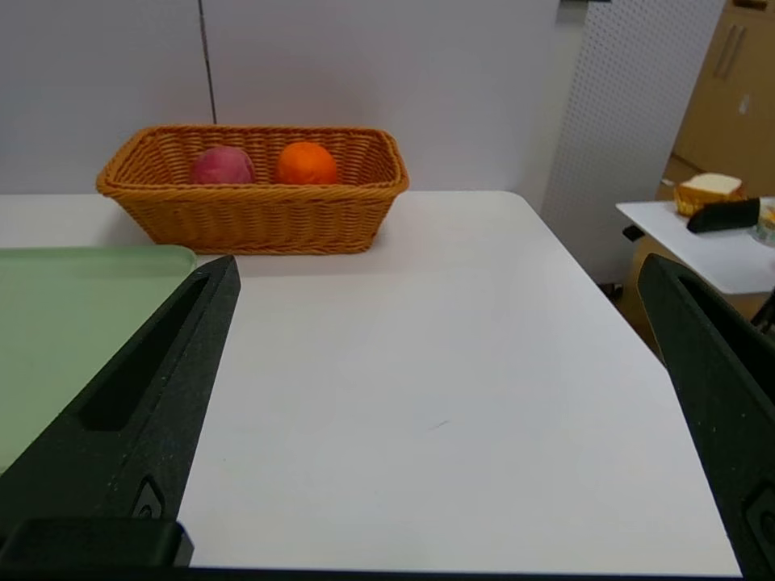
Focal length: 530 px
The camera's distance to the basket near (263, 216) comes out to 50.5 centimetres.
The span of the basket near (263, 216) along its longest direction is 27.2 centimetres.
